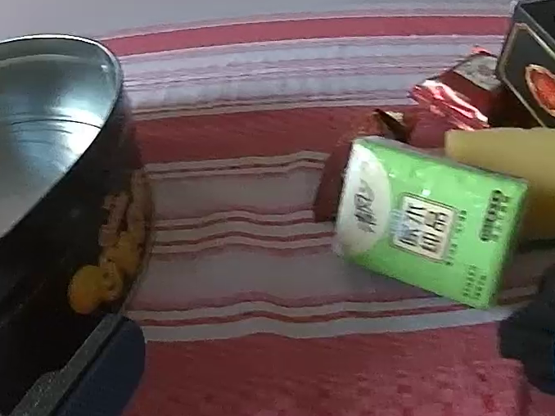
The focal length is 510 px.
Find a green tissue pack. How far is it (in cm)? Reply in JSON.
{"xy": [432, 223], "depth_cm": 18.8}
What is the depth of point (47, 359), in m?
0.152
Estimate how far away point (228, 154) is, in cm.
29.1
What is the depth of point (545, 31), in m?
0.260
